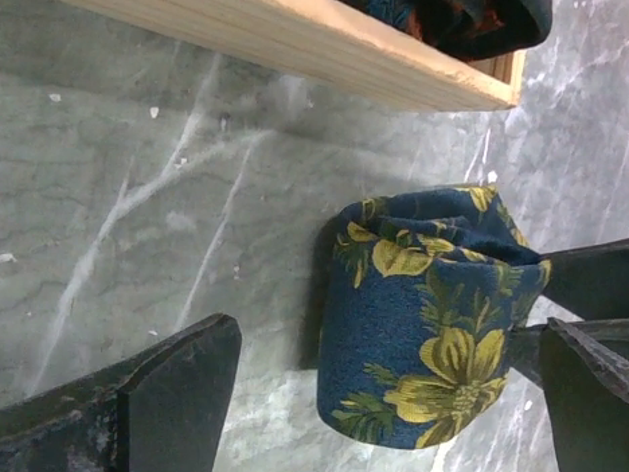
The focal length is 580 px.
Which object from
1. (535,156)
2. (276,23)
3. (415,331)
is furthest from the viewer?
(535,156)

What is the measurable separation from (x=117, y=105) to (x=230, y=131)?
32mm

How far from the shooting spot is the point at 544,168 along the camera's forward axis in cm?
30.0

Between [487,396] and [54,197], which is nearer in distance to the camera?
[54,197]

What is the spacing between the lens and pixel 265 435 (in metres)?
0.192

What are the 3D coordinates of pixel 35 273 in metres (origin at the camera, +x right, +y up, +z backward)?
(-0.062, -0.009, -0.143)

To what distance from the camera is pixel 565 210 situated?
1.058 feet

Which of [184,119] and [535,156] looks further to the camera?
[535,156]

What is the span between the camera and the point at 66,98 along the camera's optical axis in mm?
144

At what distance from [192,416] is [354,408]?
56 millimetres

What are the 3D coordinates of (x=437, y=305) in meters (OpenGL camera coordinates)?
(0.034, -0.019, -0.156)

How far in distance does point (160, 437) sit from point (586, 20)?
31.8 centimetres

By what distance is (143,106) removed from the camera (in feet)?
0.509

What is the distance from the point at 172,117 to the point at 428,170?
0.110 metres

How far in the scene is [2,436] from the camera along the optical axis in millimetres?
80

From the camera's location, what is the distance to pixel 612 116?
1.159 ft

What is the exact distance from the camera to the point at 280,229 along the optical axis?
0.616 ft

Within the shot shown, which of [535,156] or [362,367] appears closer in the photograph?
[362,367]

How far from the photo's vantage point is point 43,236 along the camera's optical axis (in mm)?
143

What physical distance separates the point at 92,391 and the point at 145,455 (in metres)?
0.015

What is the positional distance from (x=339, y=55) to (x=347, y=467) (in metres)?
0.152

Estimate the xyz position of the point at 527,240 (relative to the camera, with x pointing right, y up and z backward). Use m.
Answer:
(0.114, -0.002, -0.297)

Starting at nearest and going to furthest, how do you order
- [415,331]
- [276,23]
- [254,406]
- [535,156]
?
[276,23]
[415,331]
[254,406]
[535,156]
